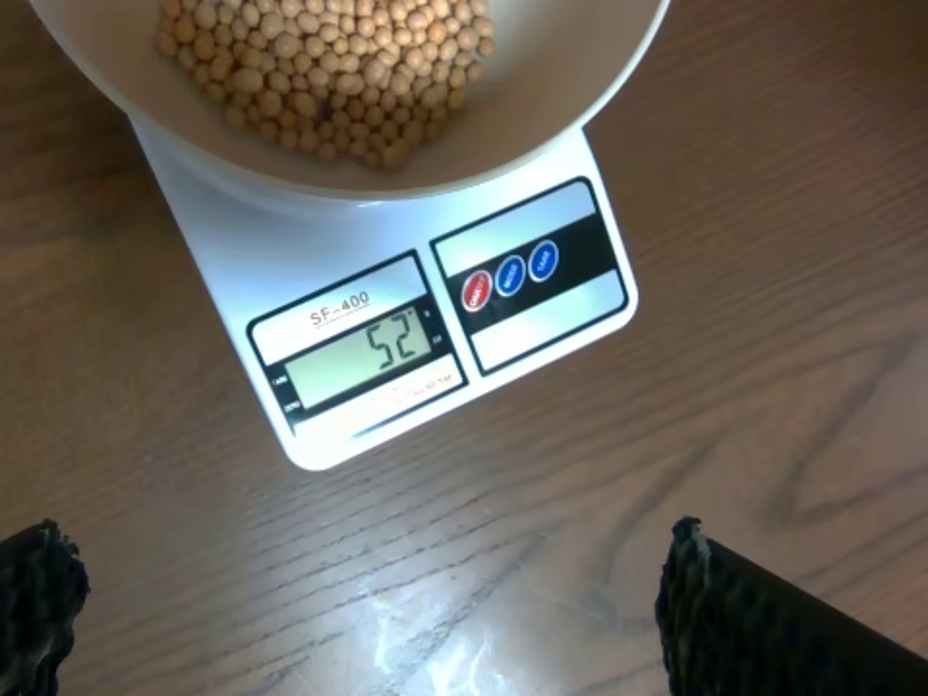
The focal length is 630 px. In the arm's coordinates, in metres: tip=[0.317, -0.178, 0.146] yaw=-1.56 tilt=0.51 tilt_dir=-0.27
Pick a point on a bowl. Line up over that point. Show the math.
Bowl: pixel (584, 101)
Spot straight below the gripper: (314, 450)
Gap right in the image ≈ 0.060 m
Gap up in the image ≈ 0.098 m
Image right, in the arm's axes = (cos(yaw), sin(yaw)) = (cos(-1.56), sin(-1.56)) = (0.011, -1.000)
Image up, in the arm's axes = (-sin(yaw), cos(yaw)) = (1.000, 0.011)
Move = gap right * image right + gap up * image up = 0.060 * (0.011, -1.000) + 0.098 * (1.000, 0.011) = (0.099, -0.059) m
Target = tip + move = (0.317, -0.178) + (0.099, -0.059) = (0.416, -0.237) m
Distance to move = sqrt(0.099^2 + (-0.059)^2) = 0.115 m
Lined up already (within 0.02 m)? 0.115 >= 0.02, so no
